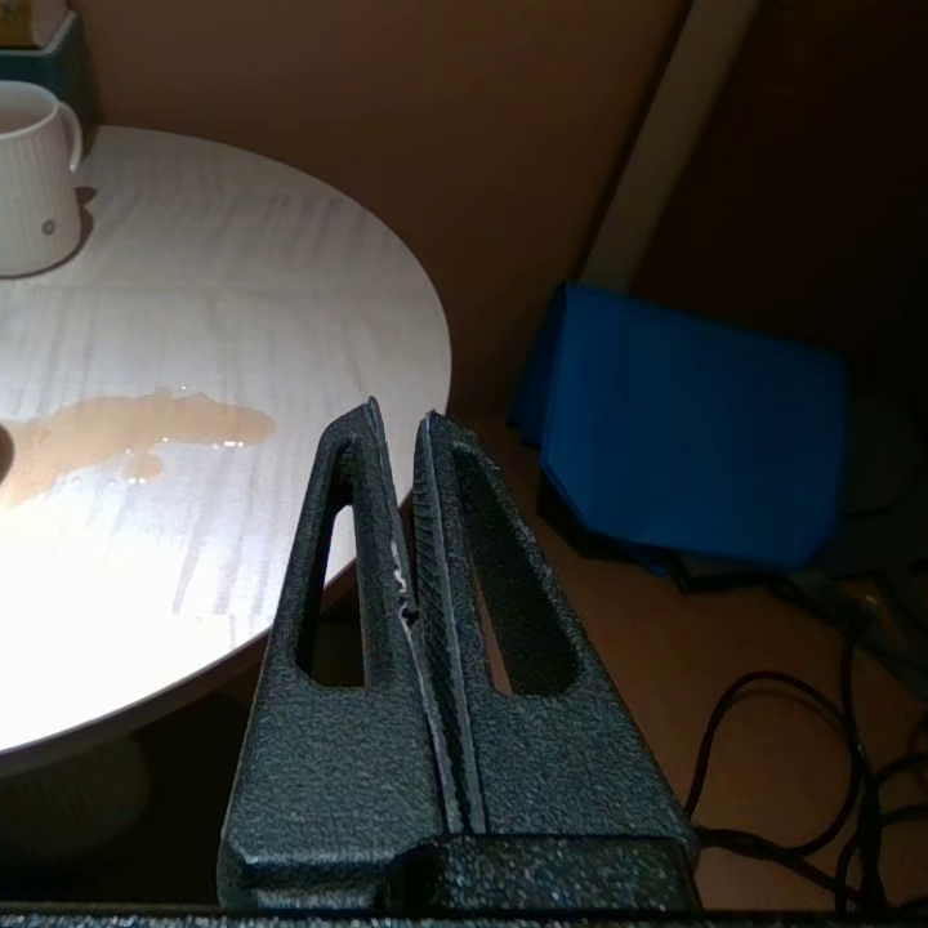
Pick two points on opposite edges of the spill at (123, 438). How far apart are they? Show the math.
Real span ≈ 13.3 cm
Opposite edges: (15, 456), (269, 416)
Apparent span = sqrt((269 - 15)^2 + (456 - 416)^2) = 257 px
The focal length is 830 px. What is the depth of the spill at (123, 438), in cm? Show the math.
Depth = focal length * real span / apparent span = 830 * 13.3 / 257 = 43.0 cm
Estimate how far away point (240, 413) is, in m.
0.450
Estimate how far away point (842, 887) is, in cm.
55.0
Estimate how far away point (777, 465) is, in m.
0.745
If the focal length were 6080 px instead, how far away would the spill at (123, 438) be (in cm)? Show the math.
Depth = focal length * real span / apparent span = 6080 * 13.3 / 257 = 314.6 cm
